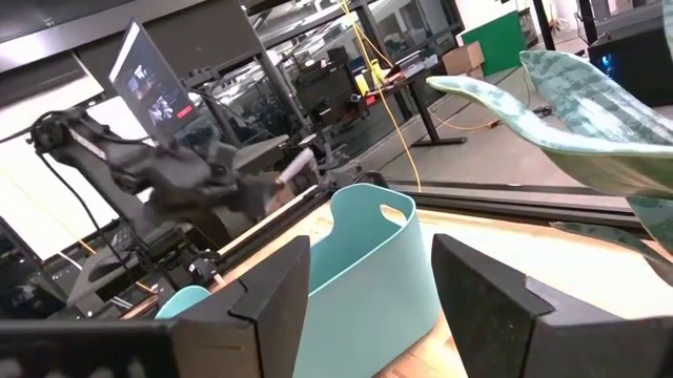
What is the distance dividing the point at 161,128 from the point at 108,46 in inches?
84.59

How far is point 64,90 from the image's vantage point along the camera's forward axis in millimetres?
2639

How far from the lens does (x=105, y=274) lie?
90.5 centimetres

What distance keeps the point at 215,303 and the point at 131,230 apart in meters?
0.684

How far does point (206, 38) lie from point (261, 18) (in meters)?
0.660

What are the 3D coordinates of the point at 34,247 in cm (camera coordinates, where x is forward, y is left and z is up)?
(242.8, 223.5, -42.7)

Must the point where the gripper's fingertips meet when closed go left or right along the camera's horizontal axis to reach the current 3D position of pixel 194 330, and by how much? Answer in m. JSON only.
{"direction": "left", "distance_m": 0.027}

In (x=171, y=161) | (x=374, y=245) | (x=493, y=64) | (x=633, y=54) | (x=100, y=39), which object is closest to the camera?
(x=374, y=245)

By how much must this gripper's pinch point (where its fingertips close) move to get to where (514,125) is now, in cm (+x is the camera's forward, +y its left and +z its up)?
(-2.5, -3.2, 3.4)

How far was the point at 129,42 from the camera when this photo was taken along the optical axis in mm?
1046

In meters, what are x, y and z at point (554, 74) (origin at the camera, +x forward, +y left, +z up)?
(0.169, -0.106, 0.057)

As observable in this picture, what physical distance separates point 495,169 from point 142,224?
2.300 meters

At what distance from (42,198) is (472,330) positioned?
10.536 ft

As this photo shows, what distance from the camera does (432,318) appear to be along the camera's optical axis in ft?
1.051

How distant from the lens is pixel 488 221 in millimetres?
439

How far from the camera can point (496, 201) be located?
0.437 metres

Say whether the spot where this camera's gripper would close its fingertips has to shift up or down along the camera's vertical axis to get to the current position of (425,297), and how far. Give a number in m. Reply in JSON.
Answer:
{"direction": "down", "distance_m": 0.081}

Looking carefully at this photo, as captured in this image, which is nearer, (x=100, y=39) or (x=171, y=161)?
(x=171, y=161)

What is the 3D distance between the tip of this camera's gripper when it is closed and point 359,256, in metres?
0.330

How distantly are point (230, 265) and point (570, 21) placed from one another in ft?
14.097

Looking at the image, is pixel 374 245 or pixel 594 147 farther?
pixel 374 245

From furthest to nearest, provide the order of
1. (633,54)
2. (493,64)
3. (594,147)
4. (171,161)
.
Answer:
(493,64)
(633,54)
(171,161)
(594,147)

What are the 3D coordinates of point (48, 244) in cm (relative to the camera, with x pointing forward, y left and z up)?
(246.2, 215.9, -41.0)

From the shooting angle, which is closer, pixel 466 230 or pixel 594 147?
pixel 594 147

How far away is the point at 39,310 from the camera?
113.93 inches

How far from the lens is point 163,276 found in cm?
69.4

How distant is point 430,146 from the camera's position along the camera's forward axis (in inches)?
136.19
